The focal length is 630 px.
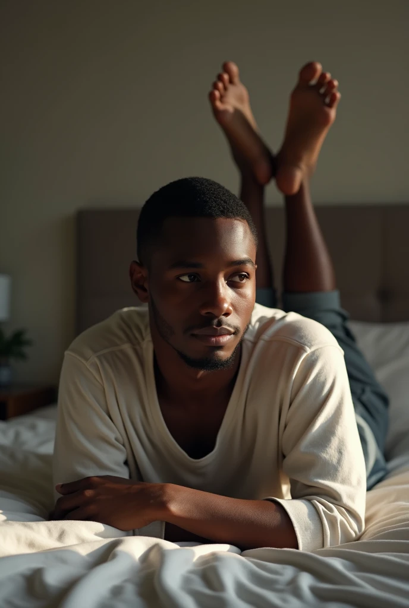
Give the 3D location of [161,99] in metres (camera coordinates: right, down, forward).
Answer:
(-0.20, -0.95, 2.90)

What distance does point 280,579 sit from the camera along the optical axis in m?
0.78

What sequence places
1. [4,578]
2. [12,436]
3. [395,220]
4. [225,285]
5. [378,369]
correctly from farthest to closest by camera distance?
[395,220] > [378,369] > [12,436] > [225,285] > [4,578]

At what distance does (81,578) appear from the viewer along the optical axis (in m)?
0.74

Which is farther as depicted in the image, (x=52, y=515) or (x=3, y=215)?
(x=3, y=215)

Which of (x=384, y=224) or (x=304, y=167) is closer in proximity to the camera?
(x=304, y=167)

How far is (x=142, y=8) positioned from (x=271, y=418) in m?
2.41

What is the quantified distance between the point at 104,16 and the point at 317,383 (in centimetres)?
245

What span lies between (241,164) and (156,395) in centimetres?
92

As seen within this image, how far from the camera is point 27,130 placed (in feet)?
9.93

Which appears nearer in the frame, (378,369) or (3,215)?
(378,369)

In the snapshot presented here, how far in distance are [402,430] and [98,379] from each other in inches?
36.7

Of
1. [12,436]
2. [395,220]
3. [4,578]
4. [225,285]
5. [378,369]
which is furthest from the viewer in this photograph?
[395,220]

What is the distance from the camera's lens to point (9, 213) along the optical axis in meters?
3.04

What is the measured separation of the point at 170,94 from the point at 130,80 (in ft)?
0.69

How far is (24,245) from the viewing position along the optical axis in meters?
3.02

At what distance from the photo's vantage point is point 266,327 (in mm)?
1228

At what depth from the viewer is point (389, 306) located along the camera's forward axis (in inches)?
102

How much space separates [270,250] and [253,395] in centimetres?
162

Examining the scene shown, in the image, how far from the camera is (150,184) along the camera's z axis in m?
2.91

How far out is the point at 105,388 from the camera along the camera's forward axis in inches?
46.3

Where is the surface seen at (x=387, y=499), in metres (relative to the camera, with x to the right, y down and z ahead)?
(0.35, 0.38, 1.21)

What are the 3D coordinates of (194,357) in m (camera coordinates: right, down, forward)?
(-0.02, 0.09, 1.06)
